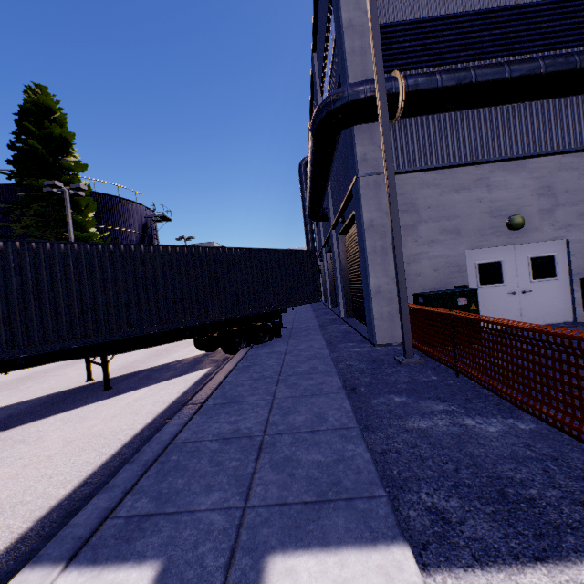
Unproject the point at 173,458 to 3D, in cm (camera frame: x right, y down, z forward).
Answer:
(-141, 199, 349)

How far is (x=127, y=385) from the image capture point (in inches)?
312

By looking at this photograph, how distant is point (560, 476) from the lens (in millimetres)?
2719

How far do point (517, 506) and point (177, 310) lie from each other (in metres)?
8.13

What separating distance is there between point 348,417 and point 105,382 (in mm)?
6216

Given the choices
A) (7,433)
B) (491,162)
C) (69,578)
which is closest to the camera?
(69,578)

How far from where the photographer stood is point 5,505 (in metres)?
3.39

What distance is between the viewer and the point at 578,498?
245 cm

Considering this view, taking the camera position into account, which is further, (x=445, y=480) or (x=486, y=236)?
(x=486, y=236)

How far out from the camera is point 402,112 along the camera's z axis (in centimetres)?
765

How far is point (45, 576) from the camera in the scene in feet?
6.82

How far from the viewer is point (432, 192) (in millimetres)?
8758

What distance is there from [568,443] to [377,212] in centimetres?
676

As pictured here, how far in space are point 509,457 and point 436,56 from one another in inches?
417

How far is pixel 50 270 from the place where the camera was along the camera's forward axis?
21.2ft

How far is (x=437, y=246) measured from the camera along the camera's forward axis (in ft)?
28.8

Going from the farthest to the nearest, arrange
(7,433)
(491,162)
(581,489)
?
(491,162) → (7,433) → (581,489)

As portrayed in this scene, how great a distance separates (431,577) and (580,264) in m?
10.5

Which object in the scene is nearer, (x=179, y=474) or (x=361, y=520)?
(x=361, y=520)

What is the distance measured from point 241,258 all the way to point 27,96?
2226 centimetres

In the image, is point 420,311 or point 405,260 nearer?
point 420,311

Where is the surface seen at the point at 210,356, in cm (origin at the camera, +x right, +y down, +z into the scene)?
(-297, 234, 1062)

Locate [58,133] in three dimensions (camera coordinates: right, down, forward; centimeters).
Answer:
(-1626, -1104, 2036)
